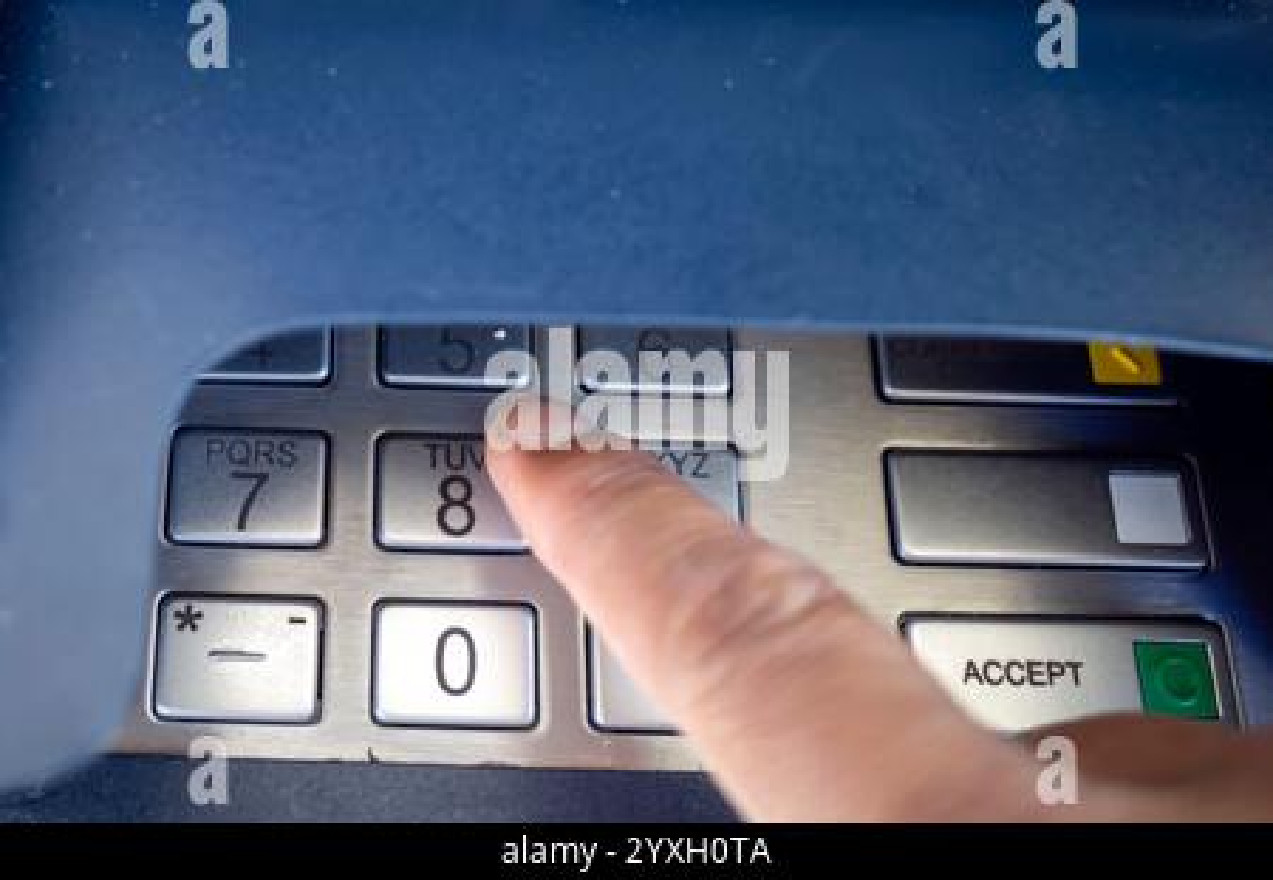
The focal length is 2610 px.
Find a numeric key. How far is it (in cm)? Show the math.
Location: (454, 666)
Opposite edges: (374, 663), (533, 666)
Size in the image = √((533 - 374)² + (666 - 663)²) = 159 px
True size ≈ 1.9 cm
Depth = focal length · true size / size in the image = 2610 · 1.9 / 159 = 31.2 cm
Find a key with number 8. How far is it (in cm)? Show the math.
Location: (439, 496)
Opposite edges: (377, 456), (524, 547)
Size in the image = √((524 - 377)² + (547 - 456)²) = 173 px
True size ≈ 2.1 cm
Depth = focal length · true size / size in the image = 2610 · 2.1 / 173 = 31.7 cm
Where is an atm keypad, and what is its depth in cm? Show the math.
Location: (499, 657)
Opposite edges: (159, 564), (1212, 522)
Size in the image = √((1212 - 159)² + (564 - 522)²) = 1054 px
True size ≈ 13.2 cm
Depth = focal length · true size / size in the image = 2610 · 13.2 / 1054 = 32.7 cm
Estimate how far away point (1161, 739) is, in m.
0.293
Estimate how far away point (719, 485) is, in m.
0.328
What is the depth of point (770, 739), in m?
0.280
